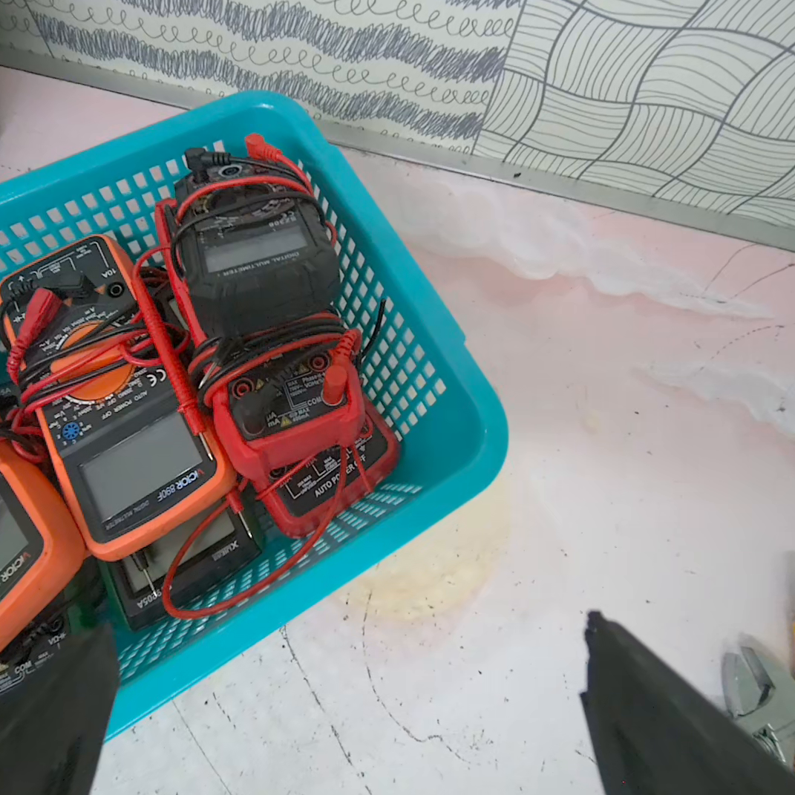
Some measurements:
With sorted(objs, key=lambda o: o.x), would the orange-framed meter at pixel column 142, row 473 appear after or before a detection at the image's centre column?
a) after
b) before
b) before

If the robot's leftward approach in the camera view was meant to end in line with the orange-framed meter at pixel column 142, row 473, which error did it make, overshot or stopped short?
a) overshot
b) stopped short
b) stopped short

Which way should the camera turn, left or right, for the dark meter at pixel column 256, row 260 to leave the frame before whatever is at the centre of the current view does?
a) left
b) right
b) right

